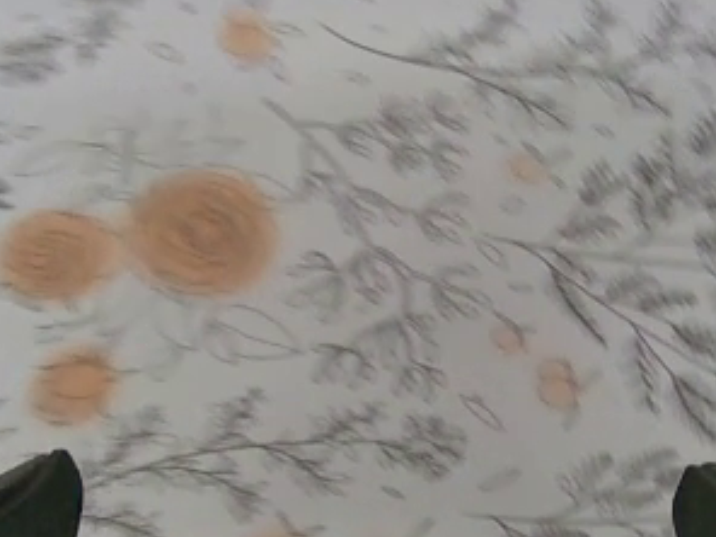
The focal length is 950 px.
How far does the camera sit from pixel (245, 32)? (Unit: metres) 0.300 m
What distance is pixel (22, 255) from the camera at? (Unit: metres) 0.264 m
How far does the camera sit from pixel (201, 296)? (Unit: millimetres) 262 mm
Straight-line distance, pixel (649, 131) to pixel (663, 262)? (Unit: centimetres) 4.4 cm
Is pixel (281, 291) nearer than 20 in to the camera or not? Yes
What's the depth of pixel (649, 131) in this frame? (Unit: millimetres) 294 mm
